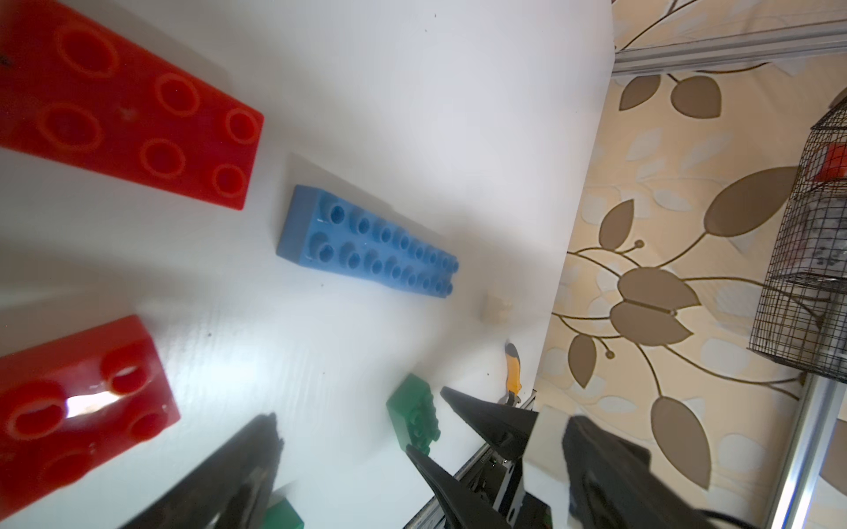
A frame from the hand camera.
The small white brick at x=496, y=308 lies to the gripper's right.
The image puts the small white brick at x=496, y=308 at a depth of 0.333 m.
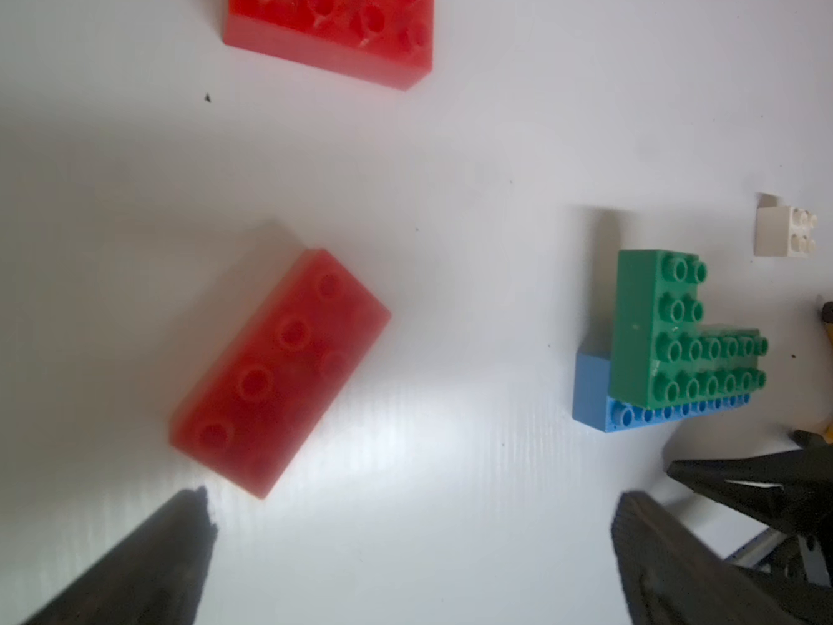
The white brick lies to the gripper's right.
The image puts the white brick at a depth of 0.276 m.
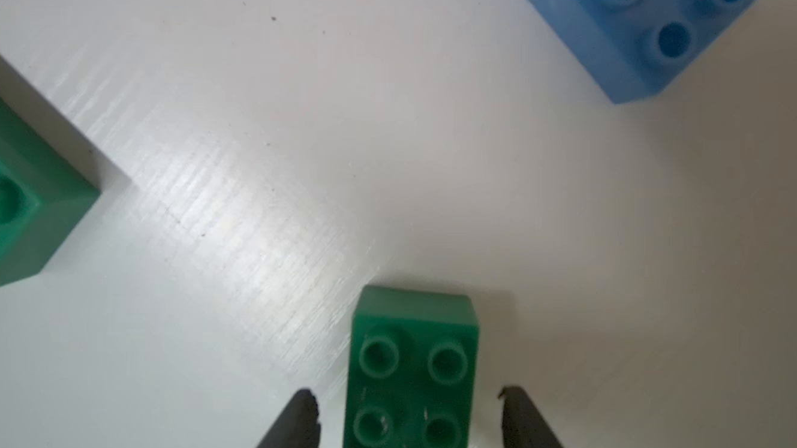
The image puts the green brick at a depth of 0.095 m.
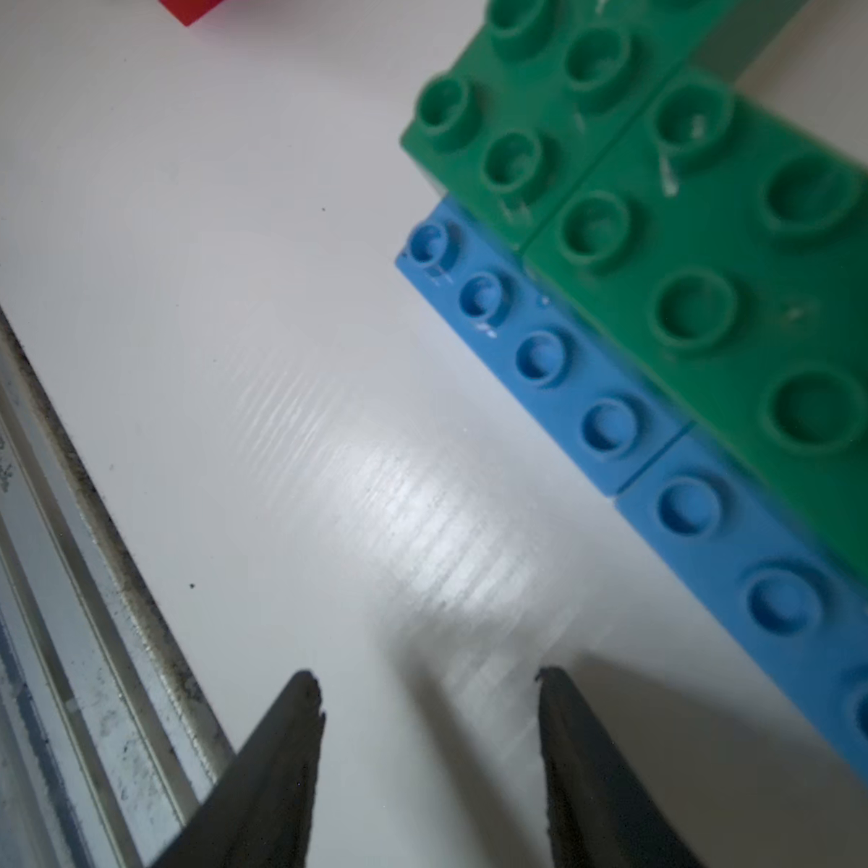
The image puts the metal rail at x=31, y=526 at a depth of 0.185 m.
